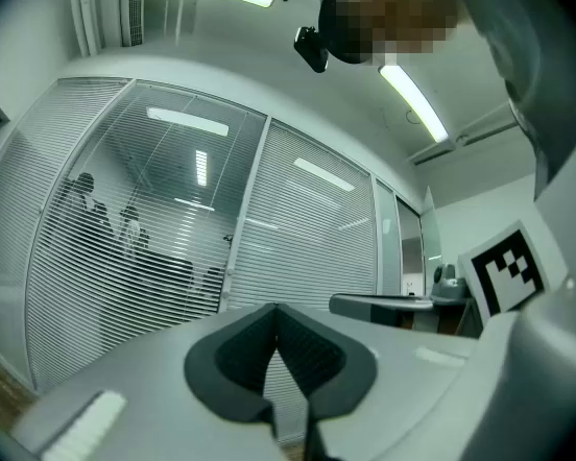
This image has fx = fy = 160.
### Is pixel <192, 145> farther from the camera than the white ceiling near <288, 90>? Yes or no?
no

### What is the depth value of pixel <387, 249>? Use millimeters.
Pixel <387, 249> has a depth from the camera of 1331 millimeters.

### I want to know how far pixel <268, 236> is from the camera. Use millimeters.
Pixel <268, 236> has a depth from the camera of 866 millimeters.

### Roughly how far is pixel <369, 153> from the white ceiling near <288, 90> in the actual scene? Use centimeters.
From pixel <369, 153> to the white ceiling near <288, 90> it is 113.5 centimeters.

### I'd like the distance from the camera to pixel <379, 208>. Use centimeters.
In this image, the depth of pixel <379, 208> is roughly 140.3 centimeters.

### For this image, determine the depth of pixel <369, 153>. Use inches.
In this image, the depth of pixel <369, 153> is roughly 64.0 inches.

